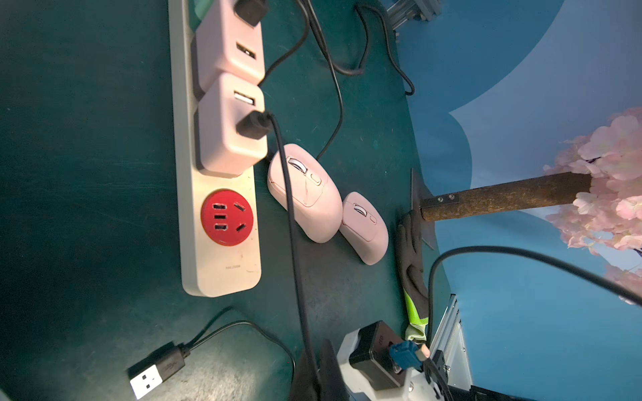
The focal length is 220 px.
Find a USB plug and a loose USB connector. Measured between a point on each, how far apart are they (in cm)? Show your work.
USB plug: pixel (251, 124), depth ≈ 11.1 cm
Loose USB connector: pixel (156, 370), depth ≈ 13.4 cm
Gap in the image plane ≈ 14.3 cm
Depth gap = 13.4 − 11.1 = 2.3 cm
Total distance = √(gap in the image plane² + depth gap²) = √(14.3² + 2.3²) = 14.5 cm
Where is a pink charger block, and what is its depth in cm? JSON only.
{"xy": [228, 128], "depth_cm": 11.3}
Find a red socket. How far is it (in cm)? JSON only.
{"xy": [226, 217], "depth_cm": 14.8}
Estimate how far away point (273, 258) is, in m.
0.21
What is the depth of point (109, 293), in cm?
12.5
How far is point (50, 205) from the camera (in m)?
0.11
